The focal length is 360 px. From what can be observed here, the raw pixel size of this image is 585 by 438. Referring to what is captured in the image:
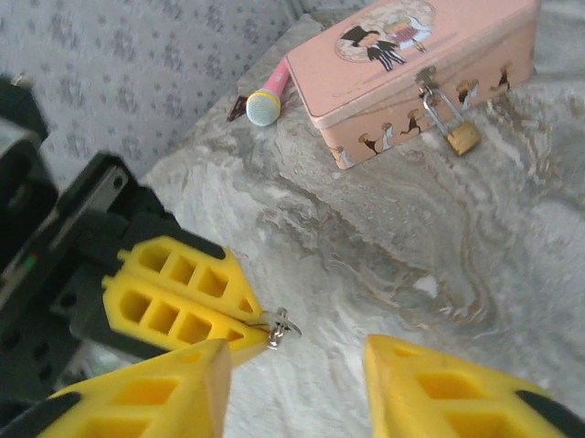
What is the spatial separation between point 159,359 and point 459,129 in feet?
1.22

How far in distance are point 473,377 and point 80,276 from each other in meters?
0.13

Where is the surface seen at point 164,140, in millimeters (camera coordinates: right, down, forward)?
(-254, -154, 696)

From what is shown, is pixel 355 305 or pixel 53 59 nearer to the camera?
pixel 355 305

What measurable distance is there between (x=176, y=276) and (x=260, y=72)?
62.0 cm

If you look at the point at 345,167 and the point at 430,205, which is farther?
the point at 345,167

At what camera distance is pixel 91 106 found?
0.59m

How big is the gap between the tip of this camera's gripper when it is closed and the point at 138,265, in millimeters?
75

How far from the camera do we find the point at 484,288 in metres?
0.29

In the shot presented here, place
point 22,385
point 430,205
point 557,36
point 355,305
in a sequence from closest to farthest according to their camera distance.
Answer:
point 22,385 → point 355,305 → point 430,205 → point 557,36

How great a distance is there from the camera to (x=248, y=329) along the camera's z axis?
0.444ft

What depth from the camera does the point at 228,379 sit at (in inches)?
3.67

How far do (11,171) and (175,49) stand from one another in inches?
25.44

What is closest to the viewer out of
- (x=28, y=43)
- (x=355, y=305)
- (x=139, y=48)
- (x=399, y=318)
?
(x=399, y=318)

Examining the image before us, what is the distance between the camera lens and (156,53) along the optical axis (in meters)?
0.63

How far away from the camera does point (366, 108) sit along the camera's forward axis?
0.37 m

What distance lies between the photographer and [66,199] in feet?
0.48

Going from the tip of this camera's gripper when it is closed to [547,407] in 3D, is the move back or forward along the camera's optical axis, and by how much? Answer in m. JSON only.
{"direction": "back", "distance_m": 0.035}

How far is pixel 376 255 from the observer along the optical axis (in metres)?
0.35

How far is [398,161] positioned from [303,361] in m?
0.24

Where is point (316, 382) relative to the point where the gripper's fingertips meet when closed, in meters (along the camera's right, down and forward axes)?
(0.019, 0.106, 0.213)

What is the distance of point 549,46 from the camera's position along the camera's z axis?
0.41 meters

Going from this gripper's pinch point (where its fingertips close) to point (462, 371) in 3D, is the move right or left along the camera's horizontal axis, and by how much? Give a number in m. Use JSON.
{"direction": "right", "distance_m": 0.033}

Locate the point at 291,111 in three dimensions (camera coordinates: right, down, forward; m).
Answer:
(-0.004, -0.168, 0.556)

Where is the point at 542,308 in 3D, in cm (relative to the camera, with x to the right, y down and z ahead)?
(18.7, 6.7, 26.6)

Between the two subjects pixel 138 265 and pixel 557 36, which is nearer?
pixel 138 265
